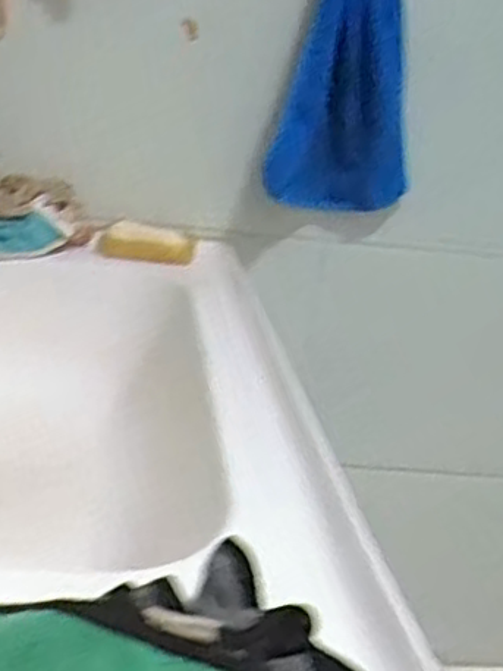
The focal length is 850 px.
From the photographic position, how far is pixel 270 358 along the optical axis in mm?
620

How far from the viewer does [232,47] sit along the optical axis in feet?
2.994

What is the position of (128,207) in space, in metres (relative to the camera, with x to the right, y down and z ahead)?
(-0.147, -0.152, 1.003)

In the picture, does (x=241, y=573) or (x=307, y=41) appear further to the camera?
(x=307, y=41)

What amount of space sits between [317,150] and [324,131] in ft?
0.073

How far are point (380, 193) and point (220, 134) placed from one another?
19.3 centimetres

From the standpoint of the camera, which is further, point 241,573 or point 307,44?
point 307,44

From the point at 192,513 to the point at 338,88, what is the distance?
56.8 centimetres

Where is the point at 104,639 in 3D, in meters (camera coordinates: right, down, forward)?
(-0.047, 0.097, 0.271)

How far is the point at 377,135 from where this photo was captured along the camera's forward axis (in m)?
0.943

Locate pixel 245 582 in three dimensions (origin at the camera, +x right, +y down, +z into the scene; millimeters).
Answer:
(-2, 95, 331)

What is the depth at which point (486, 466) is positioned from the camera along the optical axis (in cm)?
149.0

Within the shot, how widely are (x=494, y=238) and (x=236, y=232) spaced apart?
1.634 ft

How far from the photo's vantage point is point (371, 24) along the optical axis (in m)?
0.912

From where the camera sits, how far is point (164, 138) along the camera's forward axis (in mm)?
971

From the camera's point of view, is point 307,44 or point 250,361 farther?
point 307,44

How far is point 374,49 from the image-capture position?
0.918 m

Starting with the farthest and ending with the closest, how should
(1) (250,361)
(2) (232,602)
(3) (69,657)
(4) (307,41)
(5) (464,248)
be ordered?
(5) (464,248) > (4) (307,41) > (1) (250,361) > (2) (232,602) > (3) (69,657)

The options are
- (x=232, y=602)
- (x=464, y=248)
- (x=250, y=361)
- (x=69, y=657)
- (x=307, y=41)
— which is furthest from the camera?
(x=464, y=248)

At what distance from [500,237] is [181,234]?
0.573 meters

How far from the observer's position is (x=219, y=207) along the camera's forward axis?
981 mm

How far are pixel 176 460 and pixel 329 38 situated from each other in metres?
0.540

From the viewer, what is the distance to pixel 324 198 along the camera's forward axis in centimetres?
98.7
